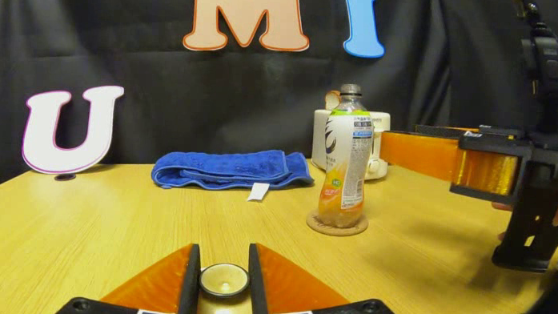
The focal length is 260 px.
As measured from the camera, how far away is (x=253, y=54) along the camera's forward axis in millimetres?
651

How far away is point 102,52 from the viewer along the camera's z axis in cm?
54.0

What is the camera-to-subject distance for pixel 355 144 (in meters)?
0.286

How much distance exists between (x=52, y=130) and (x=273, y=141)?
628 mm

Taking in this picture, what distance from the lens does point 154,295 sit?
0.290 feet

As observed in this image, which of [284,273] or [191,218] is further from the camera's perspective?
[191,218]

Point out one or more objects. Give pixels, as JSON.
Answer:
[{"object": "lid", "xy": [224, 280]}]

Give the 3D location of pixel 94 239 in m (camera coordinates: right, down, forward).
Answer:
(-0.214, 0.121, 0.237)

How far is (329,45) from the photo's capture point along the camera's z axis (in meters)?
0.712

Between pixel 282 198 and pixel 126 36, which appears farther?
pixel 126 36

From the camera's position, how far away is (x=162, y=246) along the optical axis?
255 mm

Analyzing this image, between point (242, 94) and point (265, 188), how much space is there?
341 millimetres

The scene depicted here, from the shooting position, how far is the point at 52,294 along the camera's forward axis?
121 mm

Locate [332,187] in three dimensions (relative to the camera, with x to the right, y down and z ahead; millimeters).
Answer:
(67, 43, 311)

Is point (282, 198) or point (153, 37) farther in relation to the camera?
point (153, 37)

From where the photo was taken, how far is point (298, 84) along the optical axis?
70.9 cm

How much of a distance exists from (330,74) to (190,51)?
41.7 cm

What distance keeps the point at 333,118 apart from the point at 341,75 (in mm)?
522
